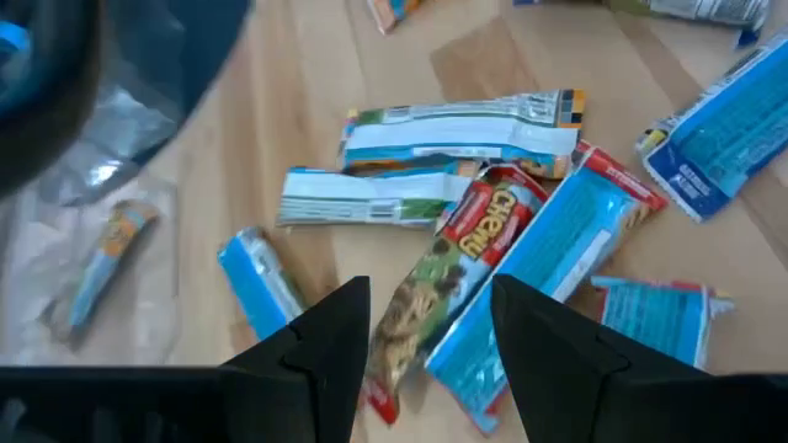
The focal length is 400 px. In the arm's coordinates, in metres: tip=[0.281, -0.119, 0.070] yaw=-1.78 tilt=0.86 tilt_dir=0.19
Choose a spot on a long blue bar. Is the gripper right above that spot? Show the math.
Long blue bar: at (553, 277)
Going straight down, the gripper lands at: (485, 329)
Offset right in the image: about 0.028 m
Offset up in the image: about 0.017 m
Image right, in the arm's axes = (cos(yaw), sin(yaw)) = (cos(-1.78), sin(-1.78)) = (-0.208, -0.978)
Image up, in the arm's axes = (-sin(yaw), cos(yaw)) = (0.978, -0.208)
Move = offset right * image right + offset up * image up = 0.028 * (-0.208, -0.978) + 0.017 * (0.978, -0.208) = (0.011, -0.031) m
Goal = tip + move = (0.281, -0.119) + (0.011, -0.031) = (0.292, -0.150) m
Length of the move = sqrt(0.011^2 + (-0.031)^2) = 0.033 m
Lined up (within 0.02 m)? 0.033 >= 0.02, so no
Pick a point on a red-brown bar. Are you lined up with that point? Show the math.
Red-brown bar: at (450, 277)
Going straight down, the gripper lands at: (485, 329)
Offset right in the image: about -0.014 m
Offset up in the image: about 0.024 m
Image right, in the arm's axes = (cos(yaw), sin(yaw)) = (cos(-1.78), sin(-1.78)) = (-0.208, -0.978)
Image up, in the arm's axes = (-sin(yaw), cos(yaw)) = (0.978, -0.208)
Move = offset right * image right + offset up * image up = -0.014 * (-0.208, -0.978) + 0.024 * (0.978, -0.208) = (0.026, 0.009) m
Goal = tip + move = (0.281, -0.119) + (0.026, 0.009) = (0.307, -0.110) m
Length of the move = sqrt(0.026^2 + 0.009^2) = 0.028 m
Lined up (within 0.02 m)? 0.028 >= 0.02, so no
